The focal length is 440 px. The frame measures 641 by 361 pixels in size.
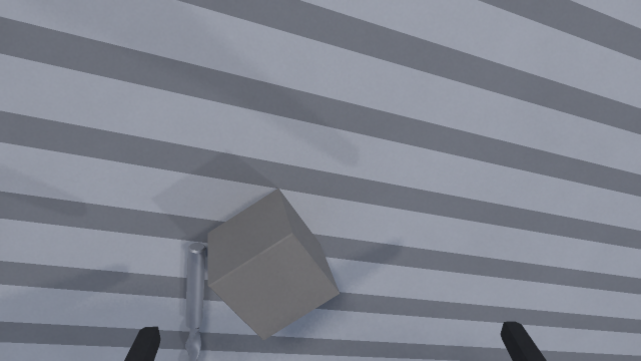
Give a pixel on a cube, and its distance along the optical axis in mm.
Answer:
[268,266], 144 mm

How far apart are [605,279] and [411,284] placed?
0.385ft

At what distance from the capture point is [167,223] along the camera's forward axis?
0.17m

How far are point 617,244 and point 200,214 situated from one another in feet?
0.69

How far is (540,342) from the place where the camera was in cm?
25.1

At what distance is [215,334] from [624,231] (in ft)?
0.69

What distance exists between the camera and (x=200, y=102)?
14.8 centimetres

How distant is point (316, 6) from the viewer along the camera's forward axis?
14.3 cm

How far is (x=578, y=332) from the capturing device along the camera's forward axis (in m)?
0.26

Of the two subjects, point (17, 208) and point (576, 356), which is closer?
point (17, 208)

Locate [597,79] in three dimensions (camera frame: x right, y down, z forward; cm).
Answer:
(11.4, -4.2, 18.0)

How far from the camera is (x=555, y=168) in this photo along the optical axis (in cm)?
19.6

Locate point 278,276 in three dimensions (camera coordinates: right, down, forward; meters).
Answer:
(-0.014, 0.032, 0.146)

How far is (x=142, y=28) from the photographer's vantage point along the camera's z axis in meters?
0.13

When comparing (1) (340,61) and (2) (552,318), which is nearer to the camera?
(1) (340,61)

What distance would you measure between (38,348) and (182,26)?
141mm

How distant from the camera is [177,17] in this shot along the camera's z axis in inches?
5.31

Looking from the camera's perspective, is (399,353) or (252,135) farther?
(399,353)
